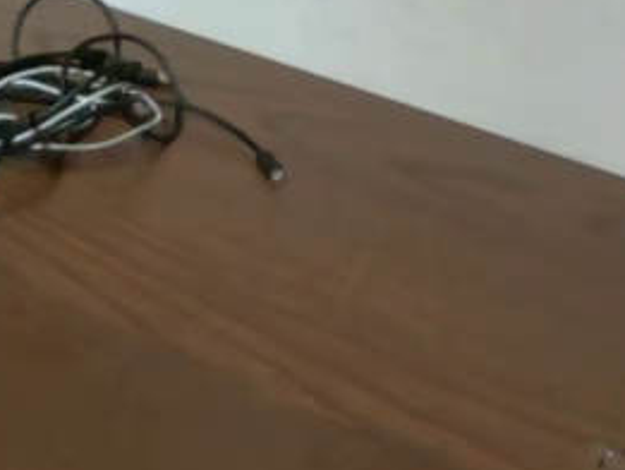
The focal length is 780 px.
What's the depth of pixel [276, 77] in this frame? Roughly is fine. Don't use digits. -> Sixty-three centimetres
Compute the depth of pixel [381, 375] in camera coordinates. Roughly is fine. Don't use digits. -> Thirty-seven centimetres
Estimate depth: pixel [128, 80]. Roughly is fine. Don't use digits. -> Fifty-three centimetres
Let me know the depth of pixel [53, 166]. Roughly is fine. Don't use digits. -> Forty-six centimetres
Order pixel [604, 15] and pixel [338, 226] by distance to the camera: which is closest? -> Pixel [338, 226]
